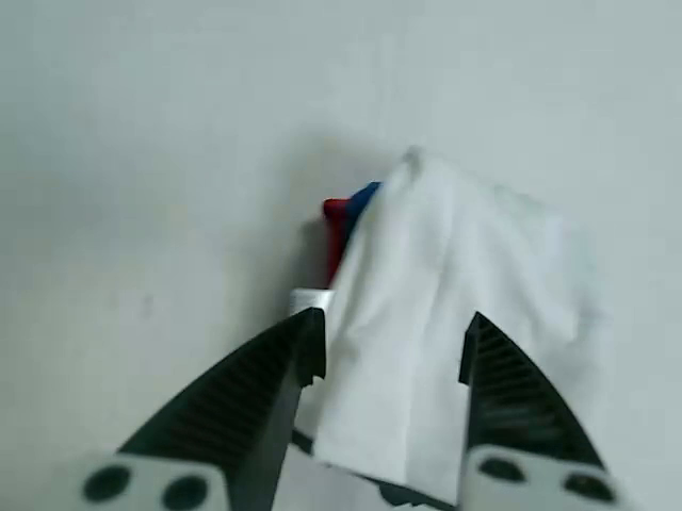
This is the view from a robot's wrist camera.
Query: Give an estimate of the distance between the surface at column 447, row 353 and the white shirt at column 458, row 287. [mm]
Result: 30 mm
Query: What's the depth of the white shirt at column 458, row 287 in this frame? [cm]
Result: 22.0 cm
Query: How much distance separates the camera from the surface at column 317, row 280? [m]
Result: 0.296 m
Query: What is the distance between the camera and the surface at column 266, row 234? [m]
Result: 0.296 m
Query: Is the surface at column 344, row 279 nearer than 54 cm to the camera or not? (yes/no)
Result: yes
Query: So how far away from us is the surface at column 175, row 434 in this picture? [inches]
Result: 3.4 in
